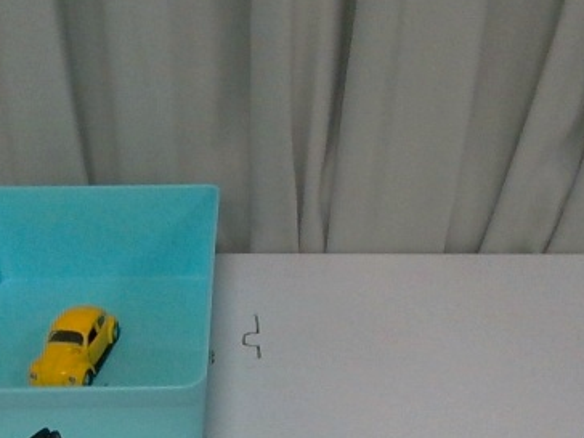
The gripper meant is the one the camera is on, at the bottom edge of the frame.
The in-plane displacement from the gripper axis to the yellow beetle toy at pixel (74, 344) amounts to 143 millimeters to the left and 197 millimeters down.
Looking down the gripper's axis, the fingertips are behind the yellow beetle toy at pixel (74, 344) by 318 millimeters.
